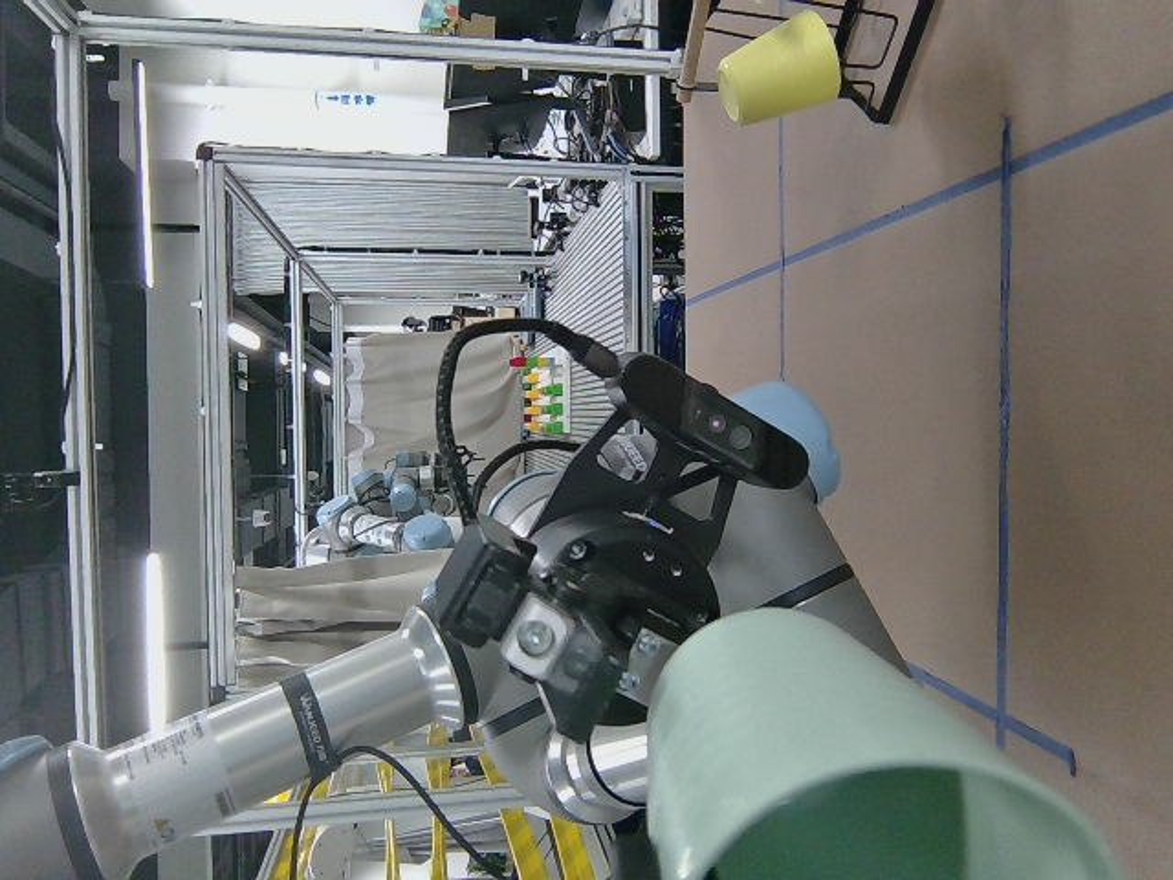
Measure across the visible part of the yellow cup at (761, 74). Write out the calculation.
True size: about 9.5 cm
Edge pixels: (719, 88), (834, 50)
Size in pixels = sqrt((834 - 719)^2 + (88 - 50)^2) = 121 px
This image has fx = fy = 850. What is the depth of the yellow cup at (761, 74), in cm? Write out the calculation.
Distance from the camera = focal length * true size / size in pixels = 850 * 9.5 / 121 = 66.7 cm
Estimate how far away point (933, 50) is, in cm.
69.0
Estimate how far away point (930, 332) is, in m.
0.705
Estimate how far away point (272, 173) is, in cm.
201.9
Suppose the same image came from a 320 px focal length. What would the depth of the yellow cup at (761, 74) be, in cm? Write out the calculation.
Distance from the camera = focal length * true size / size in pixels = 320 * 9.5 / 121 = 25.1 cm
